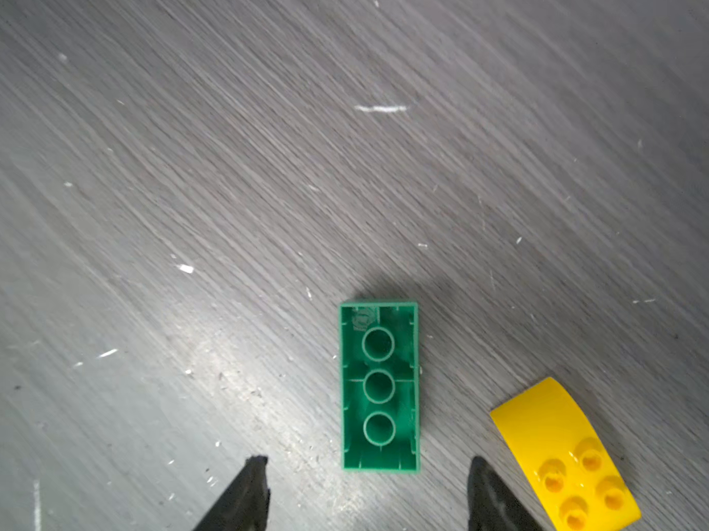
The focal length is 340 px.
The camera's distance to pixel (x=439, y=424) comes out to 15.3 centimetres.
Of pixel (x=135, y=99) and pixel (x=568, y=294), the one in front from the camera's view is pixel (x=568, y=294).
Pixel (x=105, y=153) appears at a camera distance of 17.8 centimetres.
The estimated depth of pixel (x=424, y=69) from the camera is 15.6 centimetres.
The camera's distance to pixel (x=448, y=467) comes out to 15.2 centimetres.
From the lens, pixel (x=530, y=2) is about 15.0 centimetres away.
